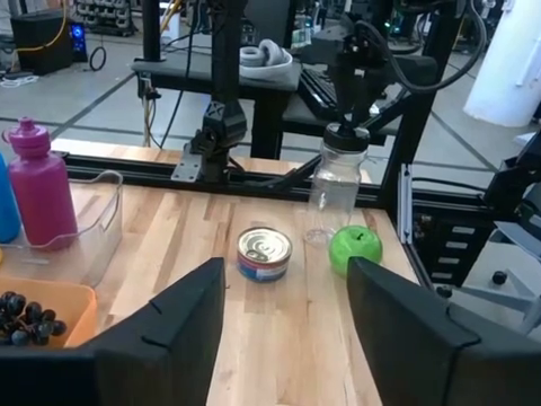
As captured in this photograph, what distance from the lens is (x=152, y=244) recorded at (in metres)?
0.590

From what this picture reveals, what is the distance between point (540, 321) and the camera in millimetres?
1544

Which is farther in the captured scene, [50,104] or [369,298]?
[50,104]

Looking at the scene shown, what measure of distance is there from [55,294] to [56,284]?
1.4cm

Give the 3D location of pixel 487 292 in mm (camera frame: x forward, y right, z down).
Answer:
(1706, 997, 413)

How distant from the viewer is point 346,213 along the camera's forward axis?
2.022 ft

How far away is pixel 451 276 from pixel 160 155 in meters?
0.724

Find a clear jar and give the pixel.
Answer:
[334, 191]

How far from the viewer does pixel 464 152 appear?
3569 mm

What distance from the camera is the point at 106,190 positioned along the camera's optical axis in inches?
27.81

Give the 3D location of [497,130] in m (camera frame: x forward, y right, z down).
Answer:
(4.230, 2.575, -0.827)

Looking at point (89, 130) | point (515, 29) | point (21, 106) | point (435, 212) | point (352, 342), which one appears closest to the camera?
point (352, 342)

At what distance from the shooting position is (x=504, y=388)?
1.99 inches

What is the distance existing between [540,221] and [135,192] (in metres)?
1.378

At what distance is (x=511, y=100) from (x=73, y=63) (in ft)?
17.662

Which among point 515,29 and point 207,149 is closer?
point 207,149

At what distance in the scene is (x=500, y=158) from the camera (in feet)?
11.587

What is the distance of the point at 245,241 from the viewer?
0.556 meters
